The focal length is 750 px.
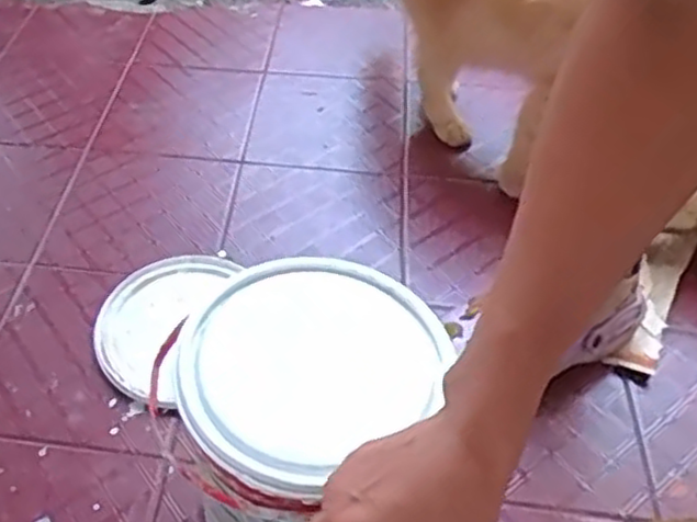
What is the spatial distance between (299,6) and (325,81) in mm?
249

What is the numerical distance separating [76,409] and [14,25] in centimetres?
71.4

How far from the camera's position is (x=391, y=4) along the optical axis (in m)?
1.268

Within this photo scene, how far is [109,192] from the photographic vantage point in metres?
0.868

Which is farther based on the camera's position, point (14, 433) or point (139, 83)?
point (139, 83)

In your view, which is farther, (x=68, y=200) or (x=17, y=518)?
(x=68, y=200)

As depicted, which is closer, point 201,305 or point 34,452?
point 34,452

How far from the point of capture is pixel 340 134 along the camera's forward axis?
0.993 meters

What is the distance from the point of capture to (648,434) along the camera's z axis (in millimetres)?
713

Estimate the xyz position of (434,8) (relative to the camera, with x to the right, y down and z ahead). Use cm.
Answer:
(10.1, -29.9, 88.8)

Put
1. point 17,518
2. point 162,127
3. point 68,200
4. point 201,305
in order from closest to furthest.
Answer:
point 17,518, point 201,305, point 68,200, point 162,127

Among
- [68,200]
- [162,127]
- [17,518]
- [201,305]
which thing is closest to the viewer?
[17,518]

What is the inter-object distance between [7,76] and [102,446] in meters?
0.610

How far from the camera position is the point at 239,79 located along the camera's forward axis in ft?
3.453

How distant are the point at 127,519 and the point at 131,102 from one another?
58.2 centimetres

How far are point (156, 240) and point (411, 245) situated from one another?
28.2cm

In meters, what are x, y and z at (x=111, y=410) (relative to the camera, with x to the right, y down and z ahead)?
(-0.217, 0.137, 0.681)

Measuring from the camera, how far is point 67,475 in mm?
638

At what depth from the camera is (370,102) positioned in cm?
105.5

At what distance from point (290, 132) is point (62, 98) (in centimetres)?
32.6

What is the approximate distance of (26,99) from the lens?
987mm

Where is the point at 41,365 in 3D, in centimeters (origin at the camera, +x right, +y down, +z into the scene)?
(-29.5, 10.1, 70.6)

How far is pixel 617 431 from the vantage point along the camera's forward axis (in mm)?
712
